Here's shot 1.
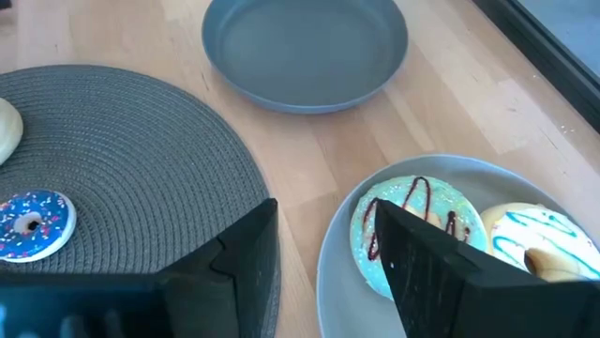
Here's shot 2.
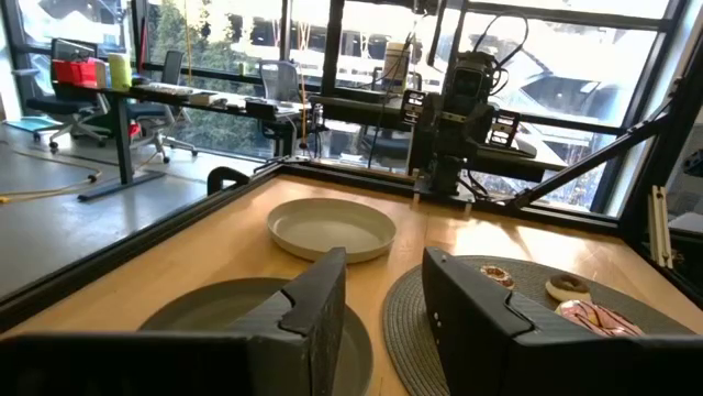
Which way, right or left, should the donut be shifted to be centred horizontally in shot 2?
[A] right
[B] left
[B] left
